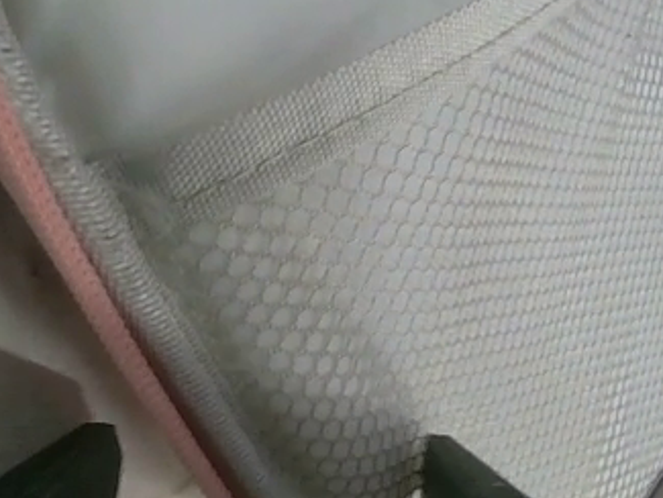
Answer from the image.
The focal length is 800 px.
farther target (pixel column 84, row 409, pixel column 645, row 401) = pixel column 645, row 401
farther from viewpoint pixel column 409, row 272 vs pixel column 23, row 33 = pixel column 409, row 272
pixel column 43, row 317 range from camera = 5 inches
sensor-to-pixel column 437, row 384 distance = 6 inches
